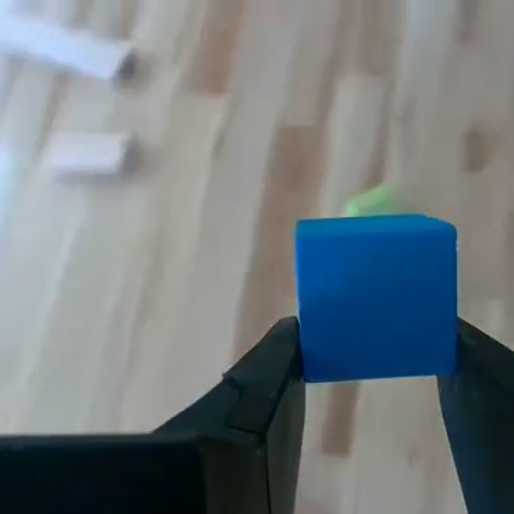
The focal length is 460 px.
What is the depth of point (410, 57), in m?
0.36
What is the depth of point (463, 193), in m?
0.33
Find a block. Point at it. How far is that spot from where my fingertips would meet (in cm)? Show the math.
Where the fingertips would meet: at (370, 342), depth ~ 11.0 cm
Block: at (376, 261), depth ~ 8.7 cm
Ahead = object depth - fingertip depth = 8.7 - 11.0 = -2.3 cm
Right of the fingertips ~ -0.1 cm
Down from the fingertips ~ -1.9 cm
Straight-line distance = sqrt(ahead**2 + right**2 + down**2) = sqrt((-2.3)**2 + (-0.1)**2 + (-1.9)**2) = 3.0 cm
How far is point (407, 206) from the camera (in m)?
0.33
